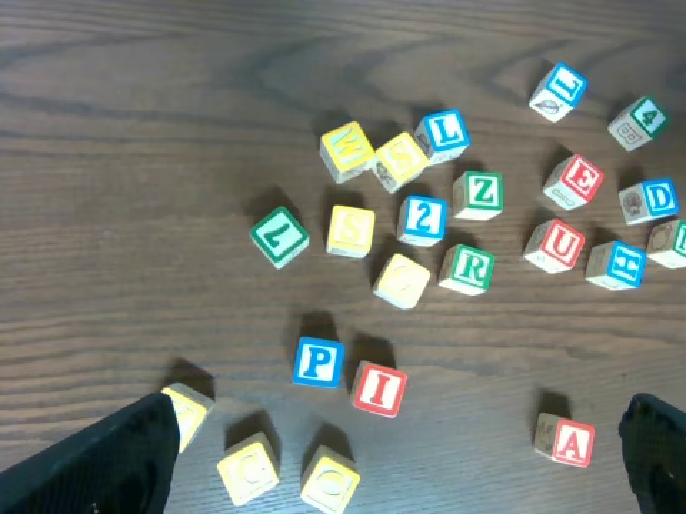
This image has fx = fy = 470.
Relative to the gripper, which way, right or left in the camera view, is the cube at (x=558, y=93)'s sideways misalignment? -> Right.
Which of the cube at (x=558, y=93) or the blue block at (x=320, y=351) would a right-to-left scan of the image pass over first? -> The cube.
